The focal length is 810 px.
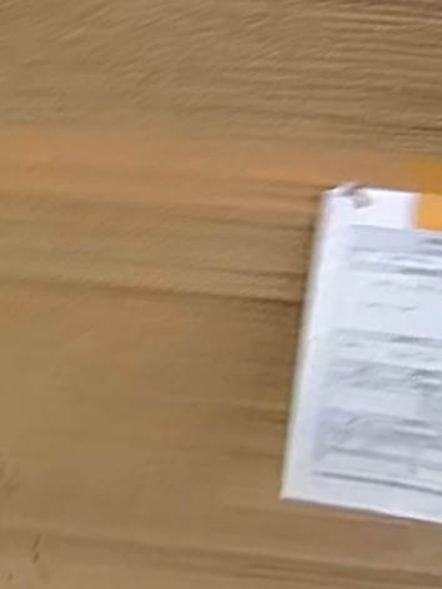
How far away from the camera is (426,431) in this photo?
0.509 metres

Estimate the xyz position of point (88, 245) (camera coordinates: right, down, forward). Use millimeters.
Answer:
(-82, -31, 498)

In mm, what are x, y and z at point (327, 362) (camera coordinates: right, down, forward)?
(64, 40, 493)

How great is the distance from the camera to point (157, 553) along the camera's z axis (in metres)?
0.834

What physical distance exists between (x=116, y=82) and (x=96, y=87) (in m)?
0.011

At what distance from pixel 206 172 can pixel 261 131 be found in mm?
39

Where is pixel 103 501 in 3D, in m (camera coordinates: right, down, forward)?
(-0.106, 0.185, 0.754)

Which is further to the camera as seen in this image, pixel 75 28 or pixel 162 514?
pixel 162 514

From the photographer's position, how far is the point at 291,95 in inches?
17.48

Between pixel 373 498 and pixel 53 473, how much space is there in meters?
0.296

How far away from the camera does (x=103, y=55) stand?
42.6 cm

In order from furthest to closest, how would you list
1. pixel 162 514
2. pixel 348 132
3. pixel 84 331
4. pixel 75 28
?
pixel 162 514, pixel 84 331, pixel 348 132, pixel 75 28

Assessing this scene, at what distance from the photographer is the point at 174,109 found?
0.443 m

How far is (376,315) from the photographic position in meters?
0.479

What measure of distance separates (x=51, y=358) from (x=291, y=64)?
28.2cm

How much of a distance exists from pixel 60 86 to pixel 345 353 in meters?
0.227

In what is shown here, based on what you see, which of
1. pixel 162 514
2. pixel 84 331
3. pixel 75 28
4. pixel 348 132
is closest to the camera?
pixel 75 28

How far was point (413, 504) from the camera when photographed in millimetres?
529

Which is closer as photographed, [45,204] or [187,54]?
[187,54]

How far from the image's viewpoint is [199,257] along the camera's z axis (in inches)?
19.62

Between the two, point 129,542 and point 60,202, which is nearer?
point 60,202

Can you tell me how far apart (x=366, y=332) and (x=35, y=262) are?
209 millimetres

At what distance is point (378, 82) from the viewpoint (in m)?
0.443
